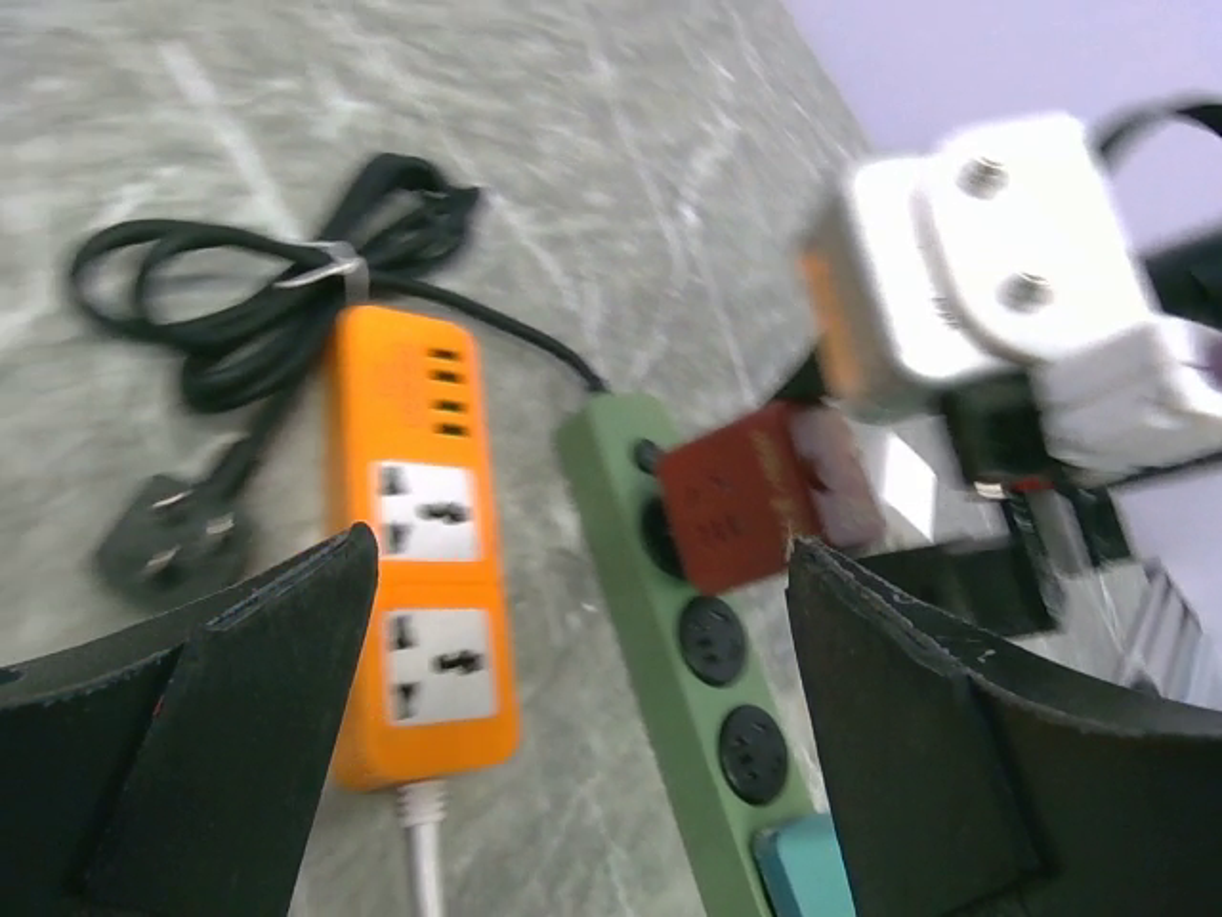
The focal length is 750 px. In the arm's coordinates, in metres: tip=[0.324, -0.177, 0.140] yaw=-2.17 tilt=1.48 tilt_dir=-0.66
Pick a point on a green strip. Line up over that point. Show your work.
Green strip: pixel (697, 688)
Going straight down, the gripper lands at: (400, 675)
Error right in the picture ≈ 0.117 m
Error up in the picture ≈ 0.017 m
Picture right, in the arm's axes = (cos(yaw), sin(yaw)) = (cos(-2.17), sin(-2.17)) = (-0.564, -0.826)
Picture up, in the arm's axes = (-sin(yaw), cos(yaw)) = (0.826, -0.564)
Move = error right × picture right + error up × picture up = 0.117 × (-0.564, -0.826) + 0.017 × (0.826, -0.564) = (-0.052, -0.106) m
Target = tip + move = (0.324, -0.177) + (-0.052, -0.106) = (0.272, -0.283) m
Length of the move = √((-0.052)² + (-0.106)²) = 0.118 m
Lined up before moving (within 0.02 m)? 0.118 ≥ 0.02, so no
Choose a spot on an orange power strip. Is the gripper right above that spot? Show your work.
Orange power strip: pixel (421, 554)
Going straight down, the gripper lands at: (400, 675)
Error right in the picture ≈ 0.001 m
Error up in the picture ≈ 0.038 m
Picture right, in the arm's axes = (cos(yaw), sin(yaw)) = (cos(-2.17), sin(-2.17)) = (-0.564, -0.826)
Picture up, in the arm's axes = (-sin(yaw), cos(yaw)) = (0.826, -0.564)
Move = error right × picture right + error up × picture up = 0.001 × (-0.564, -0.826) + 0.038 × (0.826, -0.564) = (0.031, -0.022) m
Target = tip + move = (0.324, -0.177) + (0.031, -0.022) = (0.355, -0.199) m
Length of the move = √(0.031² + (-0.022)²) = 0.038 m
Lined up (within 0.02 m)? 0.038 ≥ 0.02, so no
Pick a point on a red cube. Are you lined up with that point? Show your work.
Red cube: pixel (736, 501)
Going straight down, the gripper lands at: (400, 675)
Error right in the picture ≈ 0.094 m
Error up in the picture ≈ 0.067 m
Picture right, in the arm's axes = (cos(yaw), sin(yaw)) = (cos(-2.17), sin(-2.17)) = (-0.564, -0.826)
Picture up, in the arm's axes = (-sin(yaw), cos(yaw)) = (0.826, -0.564)
Move = error right × picture right + error up × picture up = 0.094 × (-0.564, -0.826) + 0.067 × (0.826, -0.564) = (0.002, -0.115) m
Target = tip + move = (0.324, -0.177) + (0.002, -0.115) = (0.326, -0.292) m
Length of the move = √(0.002² + (-0.115)²) = 0.115 m
Lined up (within 0.02 m)? 0.115 ≥ 0.02, so no
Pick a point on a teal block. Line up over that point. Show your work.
Teal block: pixel (821, 870)
Going straight down, the gripper lands at: (400, 675)
Error right in the picture ≈ 0.143 m
Error up in the picture ≈ -0.046 m
Picture right, in the arm's axes = (cos(yaw), sin(yaw)) = (cos(-2.17), sin(-2.17)) = (-0.564, -0.826)
Picture up, in the arm's axes = (-sin(yaw), cos(yaw)) = (0.826, -0.564)
Move = error right × picture right + error up × picture up = 0.143 × (-0.564, -0.826) + (-0.046) × (0.826, -0.564) = (-0.119, -0.092) m
Target = tip + move = (0.324, -0.177) + (-0.119, -0.092) = (0.205, -0.269) m
Length of the move = √((-0.119)² + (-0.092)²) = 0.150 m
Lined up before moving (within 0.02 m)? 0.150 ≥ 0.02, so no
